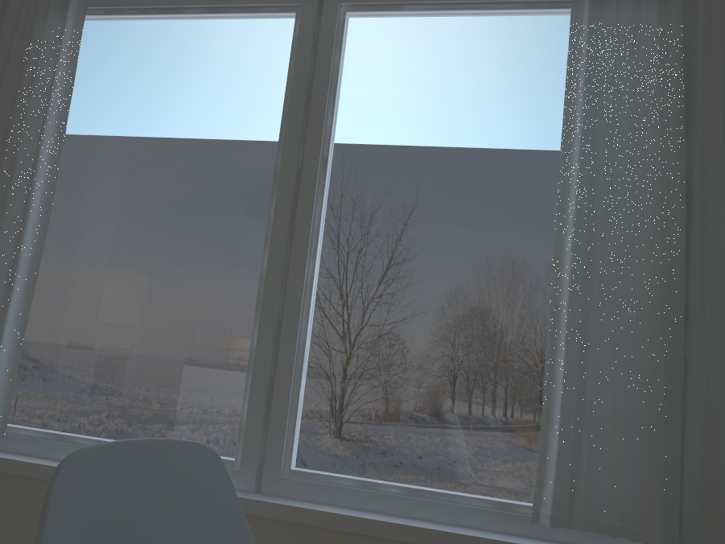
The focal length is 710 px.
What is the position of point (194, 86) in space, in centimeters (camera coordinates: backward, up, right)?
(-286, 76, -69)

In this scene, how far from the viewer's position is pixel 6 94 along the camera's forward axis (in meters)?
2.86

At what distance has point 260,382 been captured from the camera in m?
2.58

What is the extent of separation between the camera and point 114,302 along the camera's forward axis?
279 centimetres

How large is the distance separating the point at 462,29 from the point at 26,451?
230cm

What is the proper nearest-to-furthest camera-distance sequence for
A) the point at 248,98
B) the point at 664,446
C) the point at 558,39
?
the point at 664,446
the point at 558,39
the point at 248,98

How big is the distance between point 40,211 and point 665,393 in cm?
233

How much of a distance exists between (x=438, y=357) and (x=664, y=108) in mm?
1108

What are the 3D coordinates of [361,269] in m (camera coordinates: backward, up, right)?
(-2.59, 0.01, 0.00)

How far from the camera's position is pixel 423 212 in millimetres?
2576

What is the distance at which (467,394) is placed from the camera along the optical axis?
96.4 inches

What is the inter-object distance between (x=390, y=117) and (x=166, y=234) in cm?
99

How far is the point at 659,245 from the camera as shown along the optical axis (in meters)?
2.18

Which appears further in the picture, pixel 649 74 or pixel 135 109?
pixel 135 109

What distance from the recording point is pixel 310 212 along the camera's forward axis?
264 cm

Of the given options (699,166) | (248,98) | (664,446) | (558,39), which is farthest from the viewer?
(248,98)

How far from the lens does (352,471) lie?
2495 millimetres

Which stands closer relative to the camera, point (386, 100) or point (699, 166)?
point (699, 166)

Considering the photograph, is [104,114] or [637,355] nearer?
[637,355]

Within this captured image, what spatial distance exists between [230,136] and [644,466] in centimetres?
186

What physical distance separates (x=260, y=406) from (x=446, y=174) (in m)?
1.07

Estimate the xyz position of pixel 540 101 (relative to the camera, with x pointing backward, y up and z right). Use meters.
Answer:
(-2.54, 0.61, 0.64)

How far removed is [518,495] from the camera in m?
2.37
